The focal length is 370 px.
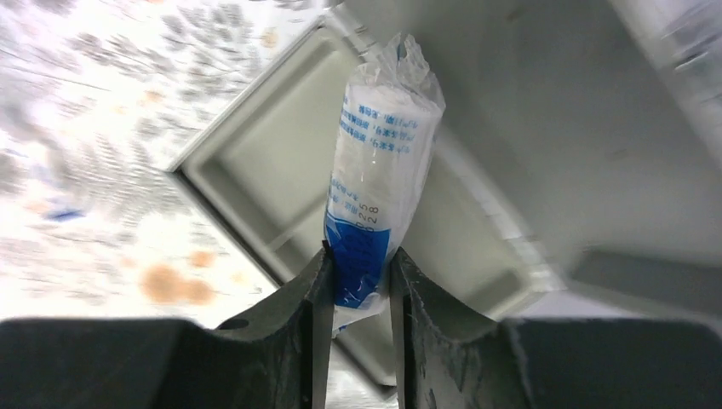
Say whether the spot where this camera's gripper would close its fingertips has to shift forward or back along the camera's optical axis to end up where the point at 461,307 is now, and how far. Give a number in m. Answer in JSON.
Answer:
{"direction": "back", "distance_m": 0.064}

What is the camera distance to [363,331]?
1.022 feet

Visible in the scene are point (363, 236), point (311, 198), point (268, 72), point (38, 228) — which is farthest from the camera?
point (38, 228)

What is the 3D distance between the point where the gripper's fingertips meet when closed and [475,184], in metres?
0.131

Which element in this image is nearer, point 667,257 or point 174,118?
point 667,257

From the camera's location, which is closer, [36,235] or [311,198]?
[311,198]

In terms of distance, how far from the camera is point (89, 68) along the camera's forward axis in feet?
1.186

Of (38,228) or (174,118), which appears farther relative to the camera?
(38,228)

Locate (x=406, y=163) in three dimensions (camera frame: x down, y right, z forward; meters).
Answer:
(-0.014, 0.013, 0.115)

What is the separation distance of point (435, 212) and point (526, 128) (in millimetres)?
91

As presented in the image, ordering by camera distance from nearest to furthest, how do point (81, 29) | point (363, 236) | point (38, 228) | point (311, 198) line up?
1. point (363, 236)
2. point (311, 198)
3. point (81, 29)
4. point (38, 228)

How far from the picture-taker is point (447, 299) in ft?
0.297

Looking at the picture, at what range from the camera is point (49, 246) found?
39.8 centimetres

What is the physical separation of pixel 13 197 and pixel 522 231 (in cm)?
50.3

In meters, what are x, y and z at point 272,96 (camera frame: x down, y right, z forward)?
(-0.078, -0.064, 0.255)

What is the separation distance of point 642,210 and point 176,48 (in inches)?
15.95

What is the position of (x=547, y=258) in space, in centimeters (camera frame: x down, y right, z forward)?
(3.6, 13.0, 26.1)

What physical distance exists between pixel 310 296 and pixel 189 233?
0.345m

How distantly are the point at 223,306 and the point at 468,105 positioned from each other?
0.330 meters

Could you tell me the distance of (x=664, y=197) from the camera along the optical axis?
0.656ft

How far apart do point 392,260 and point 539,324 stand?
9.7 centimetres

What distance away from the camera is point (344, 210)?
0.125 m

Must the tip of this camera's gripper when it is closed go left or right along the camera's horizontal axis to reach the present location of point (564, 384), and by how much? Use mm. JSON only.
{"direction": "right", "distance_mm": 17}

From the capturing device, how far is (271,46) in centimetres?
35.3

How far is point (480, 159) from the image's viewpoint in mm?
251

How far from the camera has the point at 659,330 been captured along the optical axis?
0.109 ft

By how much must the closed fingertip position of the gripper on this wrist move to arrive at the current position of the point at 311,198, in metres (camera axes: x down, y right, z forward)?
(-0.026, -0.040, 0.136)
